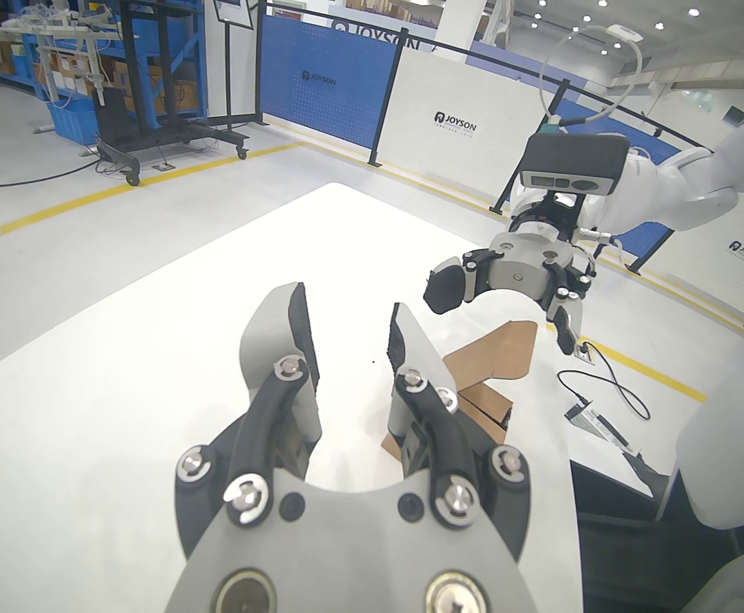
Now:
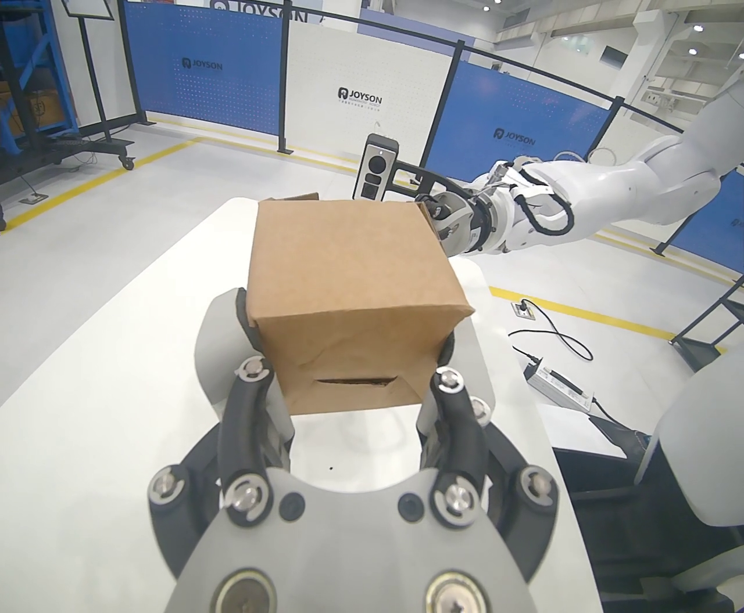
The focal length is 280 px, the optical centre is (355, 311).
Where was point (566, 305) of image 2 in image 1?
[633, 359]
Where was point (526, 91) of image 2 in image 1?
[628, 136]
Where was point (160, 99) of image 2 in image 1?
[277, 104]
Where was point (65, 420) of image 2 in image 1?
[206, 283]
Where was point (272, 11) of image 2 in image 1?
[387, 36]
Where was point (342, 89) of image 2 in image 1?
[439, 113]
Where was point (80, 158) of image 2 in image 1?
[206, 142]
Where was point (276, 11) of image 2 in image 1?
[391, 37]
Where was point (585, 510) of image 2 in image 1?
[595, 532]
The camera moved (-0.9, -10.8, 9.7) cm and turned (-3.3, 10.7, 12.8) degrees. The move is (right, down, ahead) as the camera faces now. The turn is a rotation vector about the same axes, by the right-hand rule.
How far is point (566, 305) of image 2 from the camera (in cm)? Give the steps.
In image 1: (633, 359)
Lens distortion: too large to triangulate
Depth ≈ 174.4 cm
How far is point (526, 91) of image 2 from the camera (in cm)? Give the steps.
In image 1: (628, 136)
Lens distortion: too large to triangulate
Depth ≈ 221.4 cm
